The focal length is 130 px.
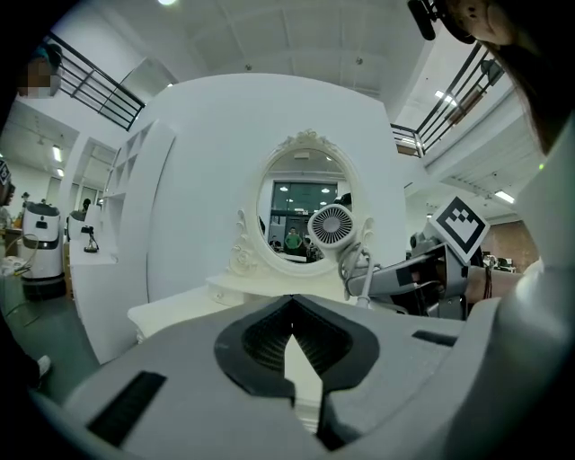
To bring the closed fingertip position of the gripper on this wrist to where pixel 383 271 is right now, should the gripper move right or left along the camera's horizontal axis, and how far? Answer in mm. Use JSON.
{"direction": "right", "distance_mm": 106}

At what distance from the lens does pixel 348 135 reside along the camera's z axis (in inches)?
24.33

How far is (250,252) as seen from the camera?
0.61 m

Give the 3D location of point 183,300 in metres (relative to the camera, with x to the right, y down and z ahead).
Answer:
(-0.433, 0.296, 0.443)

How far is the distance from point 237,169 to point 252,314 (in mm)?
768

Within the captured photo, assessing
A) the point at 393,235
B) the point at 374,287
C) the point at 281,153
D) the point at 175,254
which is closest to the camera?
the point at 374,287

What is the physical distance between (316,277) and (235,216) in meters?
0.48

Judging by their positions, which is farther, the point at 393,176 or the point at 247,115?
the point at 247,115

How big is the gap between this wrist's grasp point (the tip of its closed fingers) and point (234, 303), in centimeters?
49.8

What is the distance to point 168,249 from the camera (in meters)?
0.76

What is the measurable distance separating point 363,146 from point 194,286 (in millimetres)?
1236

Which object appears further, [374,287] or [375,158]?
[375,158]

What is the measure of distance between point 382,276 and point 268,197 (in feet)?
2.09

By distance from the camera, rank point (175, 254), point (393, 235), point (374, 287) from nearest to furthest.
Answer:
point (374, 287) → point (393, 235) → point (175, 254)

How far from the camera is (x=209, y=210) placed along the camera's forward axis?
2.295 feet

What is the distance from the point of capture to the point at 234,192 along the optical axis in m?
0.67

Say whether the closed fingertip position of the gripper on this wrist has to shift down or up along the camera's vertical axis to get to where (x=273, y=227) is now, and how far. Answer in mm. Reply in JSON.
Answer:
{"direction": "up", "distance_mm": 61}

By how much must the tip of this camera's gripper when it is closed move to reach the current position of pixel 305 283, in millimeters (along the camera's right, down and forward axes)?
(67, 179, 445)

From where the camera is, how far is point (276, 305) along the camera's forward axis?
3.55 inches

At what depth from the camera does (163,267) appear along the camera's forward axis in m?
0.76

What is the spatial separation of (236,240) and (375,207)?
0.68 meters

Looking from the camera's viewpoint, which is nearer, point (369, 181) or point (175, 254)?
point (369, 181)

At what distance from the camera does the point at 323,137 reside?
59.3 cm

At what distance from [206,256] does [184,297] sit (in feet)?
0.84

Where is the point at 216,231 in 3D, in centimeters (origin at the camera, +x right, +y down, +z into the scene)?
(-38.0, 1.1, 67.5)

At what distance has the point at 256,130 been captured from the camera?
0.70m

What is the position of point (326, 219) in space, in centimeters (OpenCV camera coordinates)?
(5.4, -1.4, 18.9)
